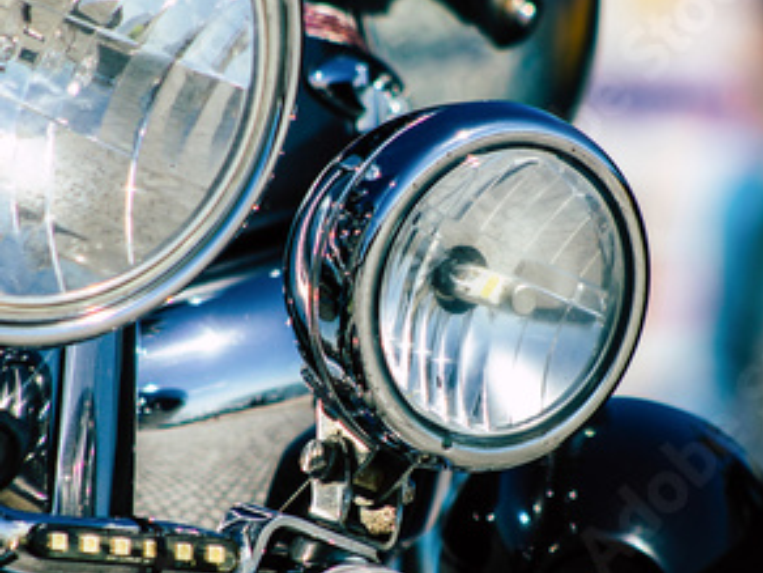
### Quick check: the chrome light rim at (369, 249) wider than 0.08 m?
yes

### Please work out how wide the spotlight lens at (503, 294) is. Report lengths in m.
Just about 0.098 m.

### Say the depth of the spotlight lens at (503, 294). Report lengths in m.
Somewhere near 0.745 m.

